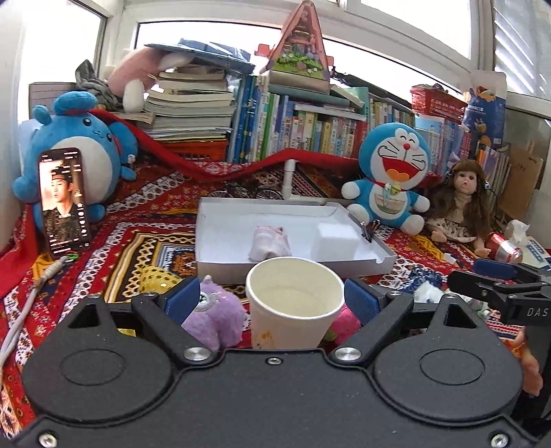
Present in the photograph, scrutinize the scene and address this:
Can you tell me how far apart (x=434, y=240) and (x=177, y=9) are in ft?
3.179

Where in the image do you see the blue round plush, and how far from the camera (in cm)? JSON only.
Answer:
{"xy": [102, 158], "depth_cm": 38.0}

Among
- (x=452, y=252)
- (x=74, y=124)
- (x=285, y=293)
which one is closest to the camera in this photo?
(x=285, y=293)

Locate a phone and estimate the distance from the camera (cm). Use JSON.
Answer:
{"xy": [65, 202], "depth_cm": 30.2}

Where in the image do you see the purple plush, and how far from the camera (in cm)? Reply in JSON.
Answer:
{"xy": [214, 319], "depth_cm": 21.9}

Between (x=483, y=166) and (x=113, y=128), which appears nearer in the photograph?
(x=113, y=128)

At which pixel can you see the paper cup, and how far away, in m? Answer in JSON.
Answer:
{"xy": [293, 307], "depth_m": 0.223}

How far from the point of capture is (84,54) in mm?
445

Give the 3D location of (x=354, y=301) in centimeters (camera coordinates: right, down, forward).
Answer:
(4.2, 4.4, 12.4)

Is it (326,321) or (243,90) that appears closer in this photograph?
(326,321)

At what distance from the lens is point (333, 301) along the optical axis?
19.5 cm

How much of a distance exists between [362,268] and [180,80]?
0.531 meters

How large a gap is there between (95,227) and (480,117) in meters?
1.226

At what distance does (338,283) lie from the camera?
0.652 feet

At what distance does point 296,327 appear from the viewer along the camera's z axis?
0.168m

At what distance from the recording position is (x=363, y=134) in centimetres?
63.3

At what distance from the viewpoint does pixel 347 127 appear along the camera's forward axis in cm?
65.1

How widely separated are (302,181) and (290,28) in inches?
16.98

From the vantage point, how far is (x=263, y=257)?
332mm

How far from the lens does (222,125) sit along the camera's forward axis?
0.521m

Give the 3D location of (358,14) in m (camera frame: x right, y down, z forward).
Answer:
(0.280, -0.673, 0.622)
